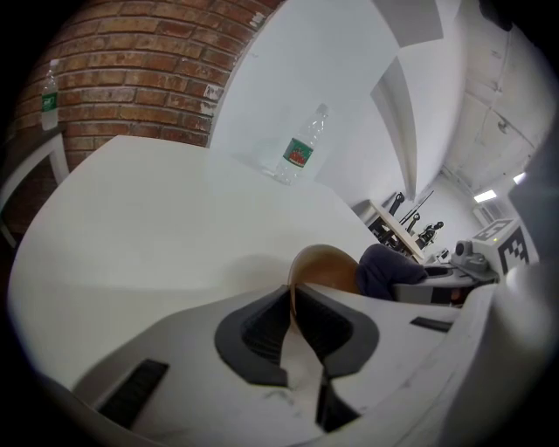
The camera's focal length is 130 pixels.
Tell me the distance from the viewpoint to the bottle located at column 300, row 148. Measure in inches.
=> 11.8 inches
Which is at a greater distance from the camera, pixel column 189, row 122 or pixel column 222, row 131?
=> pixel column 189, row 122
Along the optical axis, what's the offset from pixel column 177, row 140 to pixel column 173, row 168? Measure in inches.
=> -6.8 inches
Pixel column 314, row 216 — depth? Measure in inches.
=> 12.4 inches
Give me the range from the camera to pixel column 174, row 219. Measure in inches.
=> 5.3 inches
